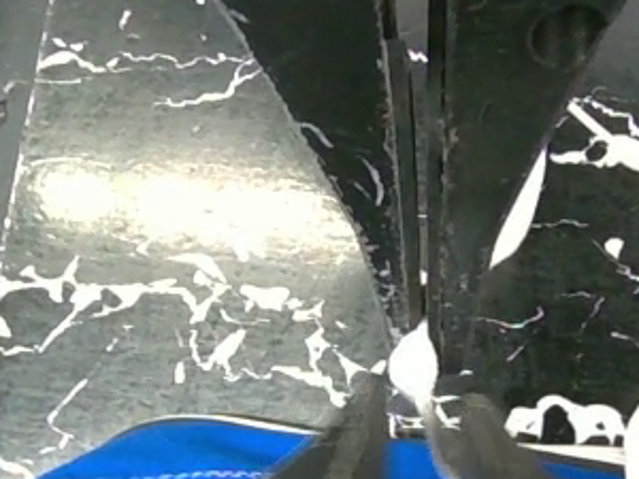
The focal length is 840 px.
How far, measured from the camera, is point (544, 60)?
3.49 inches

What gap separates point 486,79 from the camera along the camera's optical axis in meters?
0.09

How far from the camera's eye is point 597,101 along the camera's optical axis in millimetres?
270

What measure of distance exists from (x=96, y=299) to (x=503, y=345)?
0.425 feet

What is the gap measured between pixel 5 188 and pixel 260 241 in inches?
3.50

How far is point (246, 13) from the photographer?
8.7cm

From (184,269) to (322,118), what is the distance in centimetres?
17.9

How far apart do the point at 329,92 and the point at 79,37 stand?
0.23 m

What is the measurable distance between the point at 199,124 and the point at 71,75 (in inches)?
1.89

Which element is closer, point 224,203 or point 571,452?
point 571,452

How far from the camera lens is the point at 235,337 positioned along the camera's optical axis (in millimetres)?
265

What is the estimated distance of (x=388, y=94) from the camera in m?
0.10

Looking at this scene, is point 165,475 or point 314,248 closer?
point 165,475

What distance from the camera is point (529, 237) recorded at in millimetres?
261

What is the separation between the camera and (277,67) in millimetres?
95

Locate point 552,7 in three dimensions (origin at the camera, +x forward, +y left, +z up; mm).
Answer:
(82, -23, 23)

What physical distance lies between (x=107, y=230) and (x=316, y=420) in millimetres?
92

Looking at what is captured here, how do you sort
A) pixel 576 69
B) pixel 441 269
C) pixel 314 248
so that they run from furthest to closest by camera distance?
pixel 314 248
pixel 441 269
pixel 576 69

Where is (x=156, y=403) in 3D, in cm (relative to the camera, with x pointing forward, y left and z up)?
(26.3, 5.0, -5.1)

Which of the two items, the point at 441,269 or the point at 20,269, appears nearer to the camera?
the point at 441,269

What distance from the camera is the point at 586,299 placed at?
0.25 meters

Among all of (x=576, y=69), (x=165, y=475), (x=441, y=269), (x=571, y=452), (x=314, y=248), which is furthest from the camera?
(x=314, y=248)

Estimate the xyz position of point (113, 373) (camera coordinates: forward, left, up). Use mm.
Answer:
(267, 63, -42)
